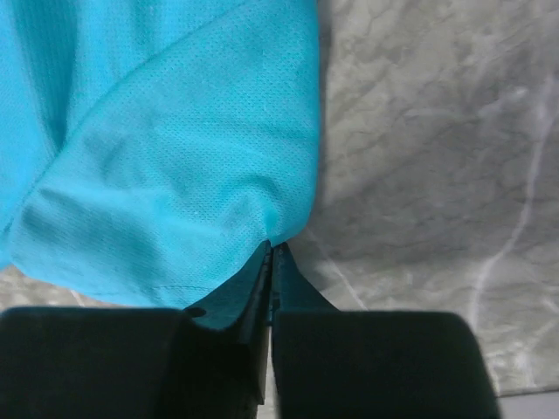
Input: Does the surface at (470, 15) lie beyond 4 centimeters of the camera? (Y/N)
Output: Y
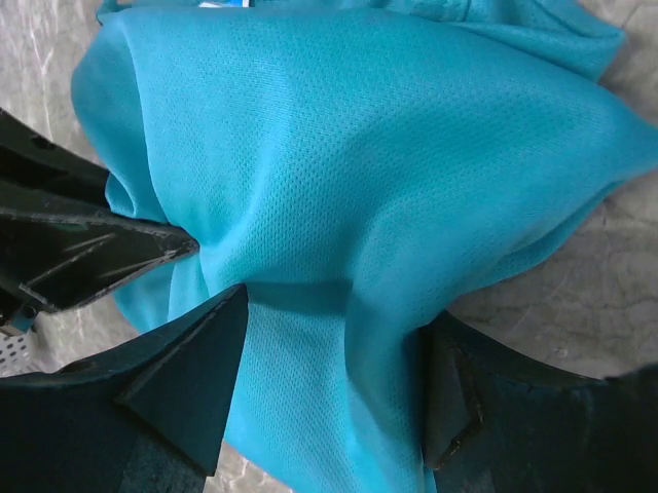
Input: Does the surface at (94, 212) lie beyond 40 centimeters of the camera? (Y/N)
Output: N
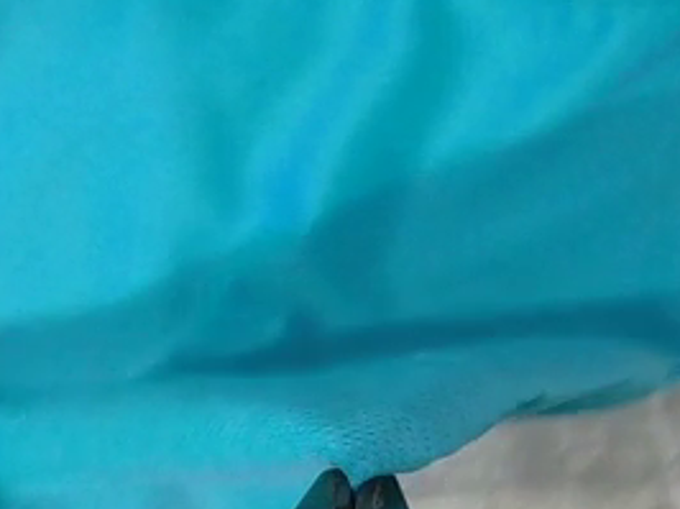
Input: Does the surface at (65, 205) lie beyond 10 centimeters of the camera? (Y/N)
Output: Y
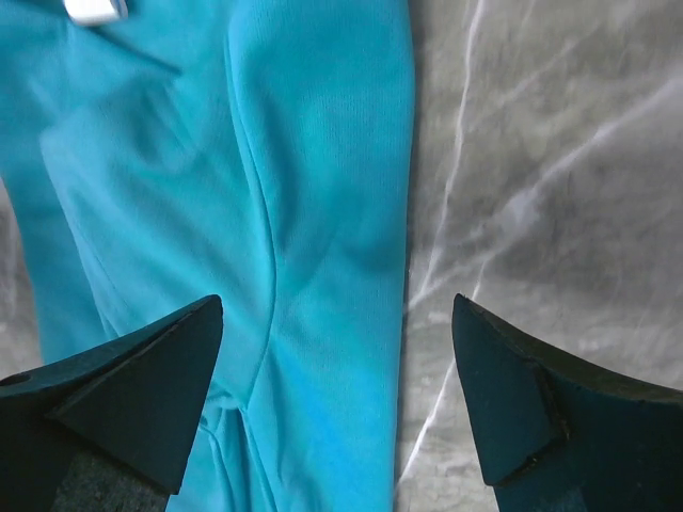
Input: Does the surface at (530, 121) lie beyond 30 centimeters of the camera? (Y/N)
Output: N
